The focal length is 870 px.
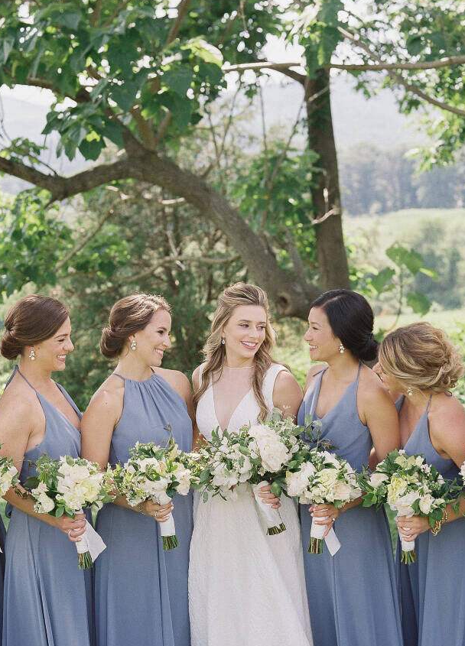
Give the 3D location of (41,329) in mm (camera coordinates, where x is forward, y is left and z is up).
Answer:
(4329, 945, -36)

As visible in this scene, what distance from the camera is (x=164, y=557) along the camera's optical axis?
4545 millimetres

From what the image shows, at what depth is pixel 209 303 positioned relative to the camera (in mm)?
13483

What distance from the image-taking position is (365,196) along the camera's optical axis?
72.3 m

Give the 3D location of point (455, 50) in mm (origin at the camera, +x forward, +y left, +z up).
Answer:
(8648, -2185, 2660)

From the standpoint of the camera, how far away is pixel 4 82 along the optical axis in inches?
270

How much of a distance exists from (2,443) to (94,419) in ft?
1.56

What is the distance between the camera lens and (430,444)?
4309mm

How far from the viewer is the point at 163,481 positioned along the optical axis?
408 centimetres

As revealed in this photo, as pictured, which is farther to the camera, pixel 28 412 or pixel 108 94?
pixel 108 94

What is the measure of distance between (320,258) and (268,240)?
0.68 meters

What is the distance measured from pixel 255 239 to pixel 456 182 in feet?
217

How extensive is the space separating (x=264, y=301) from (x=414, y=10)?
5723 millimetres

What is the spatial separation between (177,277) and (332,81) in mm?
4199

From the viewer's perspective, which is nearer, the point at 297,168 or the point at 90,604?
the point at 90,604

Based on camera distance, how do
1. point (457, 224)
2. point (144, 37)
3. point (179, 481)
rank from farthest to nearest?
point (457, 224)
point (144, 37)
point (179, 481)

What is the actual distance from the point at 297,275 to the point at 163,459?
5932 millimetres

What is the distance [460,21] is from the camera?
936 cm

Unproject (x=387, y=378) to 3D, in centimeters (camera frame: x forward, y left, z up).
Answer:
(457, -82, -29)

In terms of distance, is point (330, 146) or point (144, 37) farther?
point (330, 146)

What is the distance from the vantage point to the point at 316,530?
4.31 metres

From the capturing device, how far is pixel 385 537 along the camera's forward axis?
4.62 metres

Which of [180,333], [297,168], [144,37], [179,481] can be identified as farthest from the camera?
[180,333]
